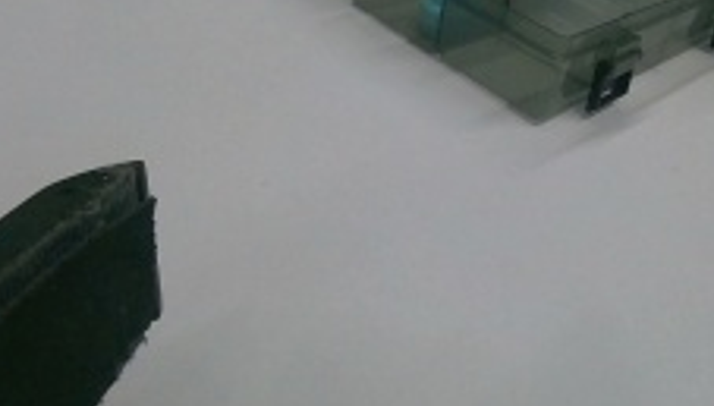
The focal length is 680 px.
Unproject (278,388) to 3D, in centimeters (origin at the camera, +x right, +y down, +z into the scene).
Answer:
(-1.9, 4.6, 17.8)

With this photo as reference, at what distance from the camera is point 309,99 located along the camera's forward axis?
0.277 m

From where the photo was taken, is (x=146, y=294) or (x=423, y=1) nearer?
(x=146, y=294)

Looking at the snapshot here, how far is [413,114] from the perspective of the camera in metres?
0.275

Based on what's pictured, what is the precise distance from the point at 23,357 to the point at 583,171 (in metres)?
0.225

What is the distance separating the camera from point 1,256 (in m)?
0.067

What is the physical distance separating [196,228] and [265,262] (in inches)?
1.01

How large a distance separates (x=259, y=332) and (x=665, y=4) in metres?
0.229

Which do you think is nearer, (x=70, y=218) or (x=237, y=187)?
(x=70, y=218)

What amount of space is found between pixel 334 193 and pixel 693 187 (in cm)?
14.2

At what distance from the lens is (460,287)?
0.208m

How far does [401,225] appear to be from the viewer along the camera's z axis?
22.6 centimetres

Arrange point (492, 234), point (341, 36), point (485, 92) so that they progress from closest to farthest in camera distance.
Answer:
point (492, 234) → point (485, 92) → point (341, 36)

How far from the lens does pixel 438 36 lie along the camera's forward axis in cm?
30.5

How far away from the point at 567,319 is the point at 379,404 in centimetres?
6.5

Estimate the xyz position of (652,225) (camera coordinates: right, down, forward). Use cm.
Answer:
(10.7, 0.8, 23.8)

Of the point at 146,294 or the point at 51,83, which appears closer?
the point at 146,294

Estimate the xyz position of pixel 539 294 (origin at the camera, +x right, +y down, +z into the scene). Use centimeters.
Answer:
(5.6, 2.8, 20.8)

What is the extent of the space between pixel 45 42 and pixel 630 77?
24.9 cm

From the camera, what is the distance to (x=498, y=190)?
245 millimetres

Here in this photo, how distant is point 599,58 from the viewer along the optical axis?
0.881ft

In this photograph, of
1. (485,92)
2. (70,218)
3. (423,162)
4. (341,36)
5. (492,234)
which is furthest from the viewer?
(341,36)

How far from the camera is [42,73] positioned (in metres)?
0.271
